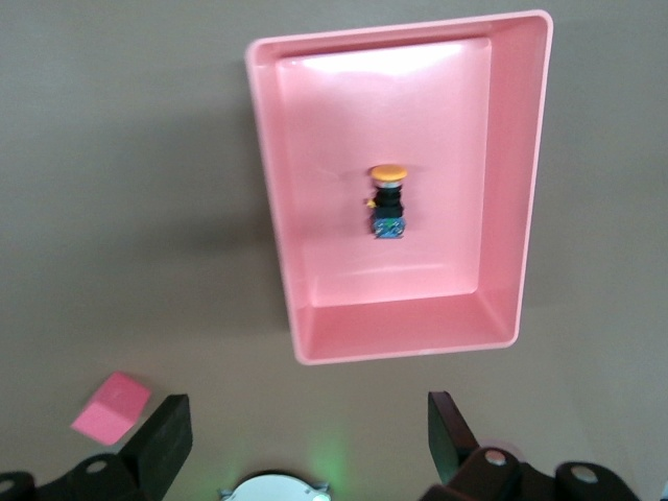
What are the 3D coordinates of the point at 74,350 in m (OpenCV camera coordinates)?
(-0.362, 0.136, 0.553)

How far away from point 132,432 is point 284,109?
0.541 meters

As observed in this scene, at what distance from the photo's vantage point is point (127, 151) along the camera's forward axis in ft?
1.452

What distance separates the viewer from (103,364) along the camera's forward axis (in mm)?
564

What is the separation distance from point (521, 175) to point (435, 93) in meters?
0.124

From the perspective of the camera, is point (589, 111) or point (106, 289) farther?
point (106, 289)

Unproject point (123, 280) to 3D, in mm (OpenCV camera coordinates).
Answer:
(-270, 36, 509)

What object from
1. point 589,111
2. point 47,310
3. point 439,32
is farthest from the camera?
point 47,310

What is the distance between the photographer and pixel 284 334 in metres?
0.547

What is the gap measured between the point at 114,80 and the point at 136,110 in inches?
1.32

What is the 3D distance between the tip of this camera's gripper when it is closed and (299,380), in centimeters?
43.8

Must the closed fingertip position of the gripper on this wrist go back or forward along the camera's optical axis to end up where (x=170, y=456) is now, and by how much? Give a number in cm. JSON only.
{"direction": "back", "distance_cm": 3.3}

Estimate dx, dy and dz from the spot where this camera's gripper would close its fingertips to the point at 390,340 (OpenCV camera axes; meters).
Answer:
(0.073, 0.041, 0.298)

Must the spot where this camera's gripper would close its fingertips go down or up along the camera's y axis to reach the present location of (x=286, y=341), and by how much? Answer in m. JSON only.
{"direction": "down", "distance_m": 0.063}

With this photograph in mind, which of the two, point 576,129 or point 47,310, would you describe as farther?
point 47,310

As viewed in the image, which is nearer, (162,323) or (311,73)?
(311,73)

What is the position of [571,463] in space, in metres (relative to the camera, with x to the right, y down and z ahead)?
(0.058, 0.052, 0.098)

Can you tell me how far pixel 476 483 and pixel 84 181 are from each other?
50.1 centimetres

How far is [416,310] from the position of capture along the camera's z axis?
505 millimetres

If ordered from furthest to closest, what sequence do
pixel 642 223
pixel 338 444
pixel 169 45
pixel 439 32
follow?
pixel 338 444 > pixel 642 223 > pixel 169 45 > pixel 439 32

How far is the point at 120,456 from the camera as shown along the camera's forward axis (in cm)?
11.3

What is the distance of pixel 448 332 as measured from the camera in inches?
18.29

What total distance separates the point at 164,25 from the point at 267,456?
611 mm

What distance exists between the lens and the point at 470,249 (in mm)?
497

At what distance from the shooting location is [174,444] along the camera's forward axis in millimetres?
135

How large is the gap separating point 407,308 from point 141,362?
1.237 ft

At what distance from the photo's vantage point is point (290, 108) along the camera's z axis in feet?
1.395
